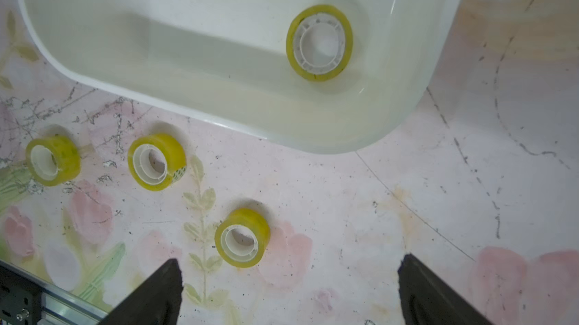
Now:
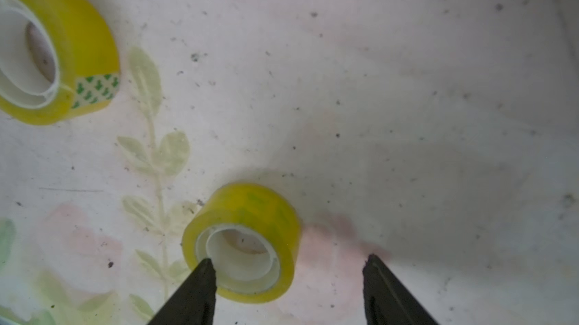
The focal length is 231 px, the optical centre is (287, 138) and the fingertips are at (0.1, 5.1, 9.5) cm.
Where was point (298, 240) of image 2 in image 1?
[268, 235]
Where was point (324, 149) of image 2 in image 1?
[272, 191]
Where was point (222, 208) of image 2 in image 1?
[232, 218]
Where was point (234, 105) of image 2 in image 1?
[233, 175]
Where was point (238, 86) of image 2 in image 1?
[234, 167]
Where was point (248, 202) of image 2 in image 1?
[243, 215]
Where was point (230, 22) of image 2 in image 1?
[230, 143]
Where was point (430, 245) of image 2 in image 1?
[327, 232]
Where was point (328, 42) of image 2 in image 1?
[267, 148]
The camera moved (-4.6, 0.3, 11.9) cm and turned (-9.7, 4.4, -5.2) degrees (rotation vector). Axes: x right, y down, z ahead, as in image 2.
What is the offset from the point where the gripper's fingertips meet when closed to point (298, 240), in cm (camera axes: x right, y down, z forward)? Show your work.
In image 1: (268, 235)
Lens distortion: small
With the camera's turn undone = (268, 235) rotated by (9.7, -4.4, 5.2) degrees = (245, 190)
Shift in x = 245 − 298 = -53 px
Pixels from centre = 245 − 287 = -42 px
Depth = (focal length × move right − pixels from centre × move ahead) / shift = (231 × (-4.6) − (-42) × 11.9) / (-53) = (-1062.6 − (-499.8)) / (-53) = -562.8 / (-53) = 10.6 cm
Right of the camera ≈ 0.5 cm
Down from the camera ≈ 4.4 cm
Offset = (right, down, depth) − fingertips = (0.5, 4.4, 10.6) − (0.1, 5.1, 9.5) = (0.4, -0.7, 1.1) cm
Is that point where the fingertips would close? maybe
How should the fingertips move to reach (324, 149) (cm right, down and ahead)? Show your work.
In image 1: (272, 191)
Lens distortion: small
With the camera's turn undone = (272, 191) rotated by (9.7, -4.4, 5.2) degrees = (252, 149)
Shift in x = 252 − 324 = -72 px
Pixels from centre = 252 − 287 = -35 px
Depth = (focal length × move right − pixels from centre × move ahead) / shift = (231 × (-4.6) − (-35) × 11.9) / (-72) = (-1062.6 − (-416.5)) / (-72) = -646.1 / (-72) = 9.0 cm
Right of the camera = (x − centre x) × depth / focal length = (324 − 287) × 9.0 / 231 = 1.4 cm
Down from the camera = (y − centre y) × depth / focal length = (149 − 138) × 9.0 / 231 = 0.4 cm
Offset = (right, down, depth) − fingertips = (1.4, 0.4, 9.0) − (0.1, 5.1, 9.5) = (1.3, -4.7, -0.5) cm
Is that point where the fingertips would close? no
